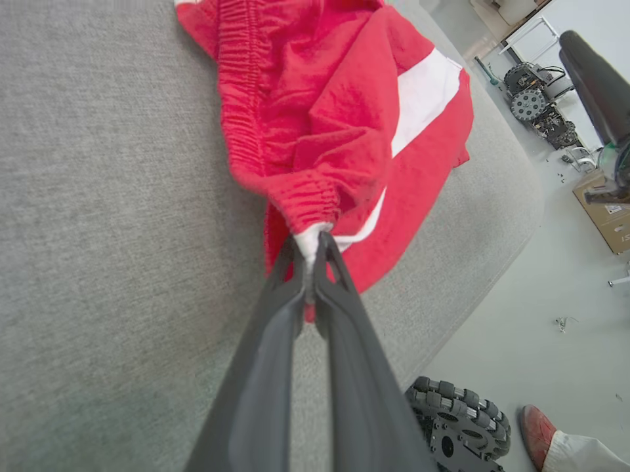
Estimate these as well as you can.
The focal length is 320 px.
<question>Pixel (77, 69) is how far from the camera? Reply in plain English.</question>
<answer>Somewhere near 12.2 centimeters.</answer>
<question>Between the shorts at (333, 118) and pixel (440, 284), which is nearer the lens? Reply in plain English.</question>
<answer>That's the shorts at (333, 118).</answer>
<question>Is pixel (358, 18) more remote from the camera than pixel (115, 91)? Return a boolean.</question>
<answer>true</answer>
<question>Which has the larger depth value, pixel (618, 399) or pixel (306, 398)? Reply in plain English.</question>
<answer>Pixel (618, 399), it's more distant.</answer>
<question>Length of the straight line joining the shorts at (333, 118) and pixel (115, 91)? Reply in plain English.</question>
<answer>They're about 9.5 centimeters apart.</answer>
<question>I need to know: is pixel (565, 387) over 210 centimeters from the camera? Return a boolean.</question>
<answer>false</answer>
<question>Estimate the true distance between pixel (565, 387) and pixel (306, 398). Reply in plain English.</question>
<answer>Best guess: 136.7 centimeters.</answer>
